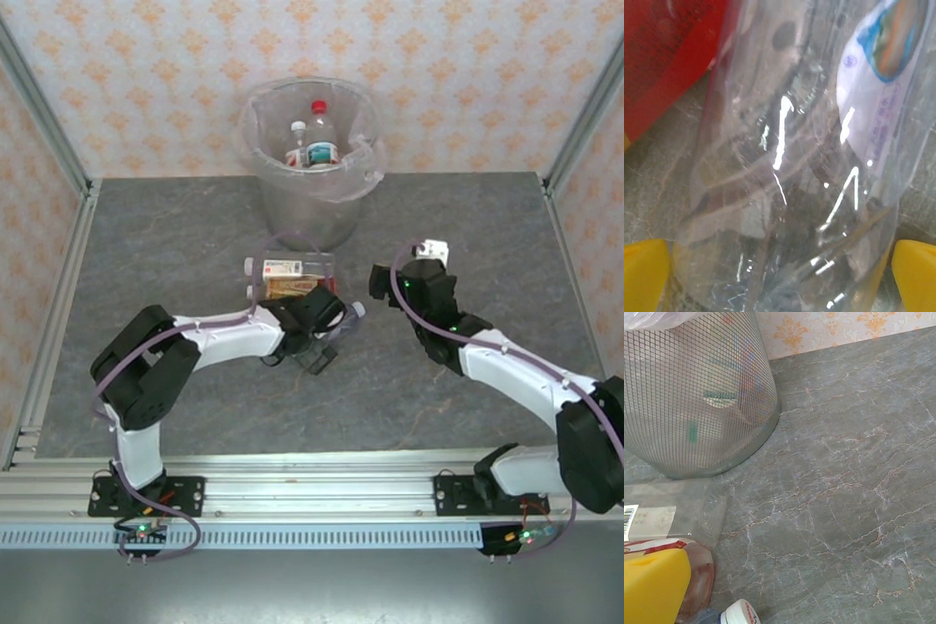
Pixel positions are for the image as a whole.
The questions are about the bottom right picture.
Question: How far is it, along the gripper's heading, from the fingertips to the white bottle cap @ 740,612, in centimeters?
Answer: About 5.9 centimeters

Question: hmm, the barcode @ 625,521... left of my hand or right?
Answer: Left

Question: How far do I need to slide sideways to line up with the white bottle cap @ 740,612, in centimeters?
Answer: Left 5.9 centimeters

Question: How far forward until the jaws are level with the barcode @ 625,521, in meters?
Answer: About 0.132 meters

